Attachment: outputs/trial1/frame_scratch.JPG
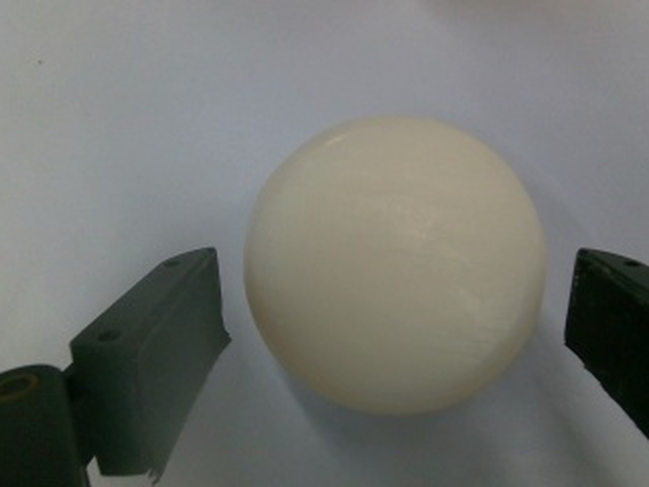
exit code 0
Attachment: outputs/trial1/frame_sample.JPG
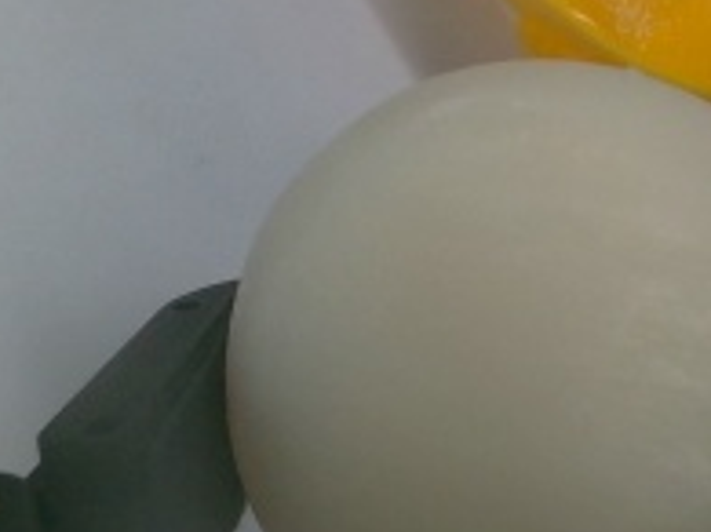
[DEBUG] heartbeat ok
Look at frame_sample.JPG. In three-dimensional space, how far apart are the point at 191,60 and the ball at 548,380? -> 14.7 centimetres
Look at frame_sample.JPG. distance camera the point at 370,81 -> 18.3 centimetres
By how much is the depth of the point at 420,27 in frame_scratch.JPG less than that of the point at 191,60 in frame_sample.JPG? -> 5.1 centimetres
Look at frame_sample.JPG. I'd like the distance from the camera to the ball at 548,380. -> 6.6 centimetres
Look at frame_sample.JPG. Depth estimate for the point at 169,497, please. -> 7.2 centimetres
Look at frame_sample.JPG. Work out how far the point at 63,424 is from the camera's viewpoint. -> 7.2 centimetres
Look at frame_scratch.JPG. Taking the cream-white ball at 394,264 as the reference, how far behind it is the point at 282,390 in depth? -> 3.4 centimetres
